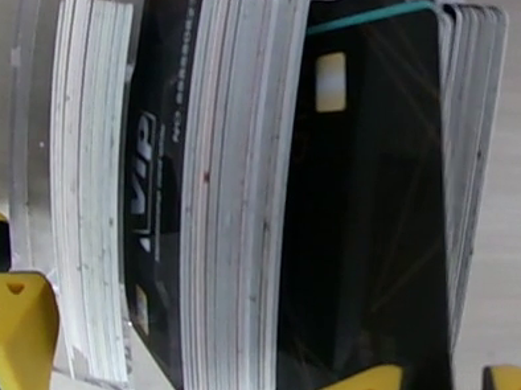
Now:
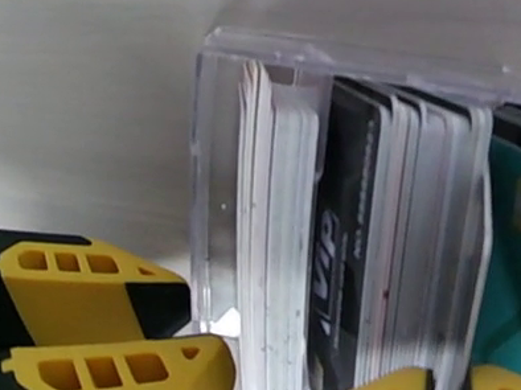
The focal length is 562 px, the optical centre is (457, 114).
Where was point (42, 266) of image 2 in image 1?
out of view
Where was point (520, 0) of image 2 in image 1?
out of view
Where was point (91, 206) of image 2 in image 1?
out of view
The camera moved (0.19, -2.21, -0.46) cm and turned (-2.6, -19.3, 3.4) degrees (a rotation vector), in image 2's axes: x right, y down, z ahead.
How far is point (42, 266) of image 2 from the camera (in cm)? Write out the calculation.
In image 1: out of view, so can't triangulate
Depth by eye ~ 12.1 cm
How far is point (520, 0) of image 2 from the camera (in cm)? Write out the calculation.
In image 1: out of view, so can't triangulate
Depth by eye ~ 16.3 cm
